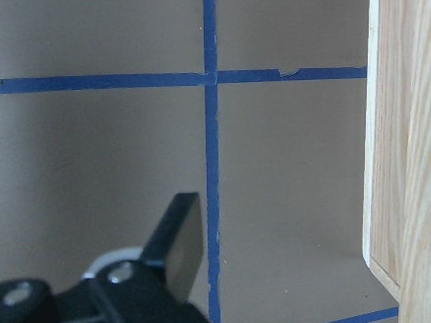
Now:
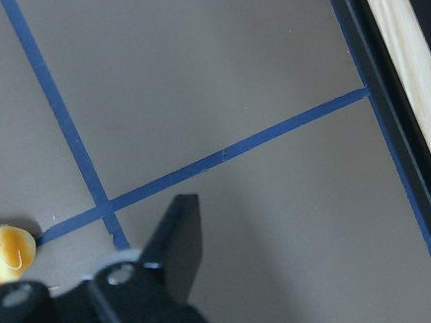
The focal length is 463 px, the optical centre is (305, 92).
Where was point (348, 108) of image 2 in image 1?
[177, 89]
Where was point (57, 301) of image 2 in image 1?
on the gripper
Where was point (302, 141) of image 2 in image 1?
[107, 106]
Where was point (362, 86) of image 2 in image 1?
[203, 72]
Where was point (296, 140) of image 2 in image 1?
[99, 102]
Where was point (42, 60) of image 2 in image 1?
out of view
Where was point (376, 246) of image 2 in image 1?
hidden
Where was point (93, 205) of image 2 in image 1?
out of view
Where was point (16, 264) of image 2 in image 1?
out of view
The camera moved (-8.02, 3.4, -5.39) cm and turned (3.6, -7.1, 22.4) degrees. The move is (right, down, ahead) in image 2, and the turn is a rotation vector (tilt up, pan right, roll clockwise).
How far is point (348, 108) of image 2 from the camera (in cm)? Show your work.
In image 1: (177, 89)
Lens distortion: small
With the camera's turn undone = (177, 89) rotated by (-3.6, 7.1, -22.4) degrees = (249, 154)
Parallax in x = 249 - 348 = -99 px
Pixels from centre = 249 - 305 = -56 px
Depth = (focal length * move right - pixels from centre * move ahead) / parallax = (463 * (-8.02) - (-56) * (-5.39)) / (-99) = (-3713.26 - 301.84) / (-99) = -4015.1 / (-99) = 40.6 cm
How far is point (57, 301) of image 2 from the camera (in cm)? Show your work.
In image 1: it moves with the camera, so can't triangulate
Depth ~ 9.8 cm
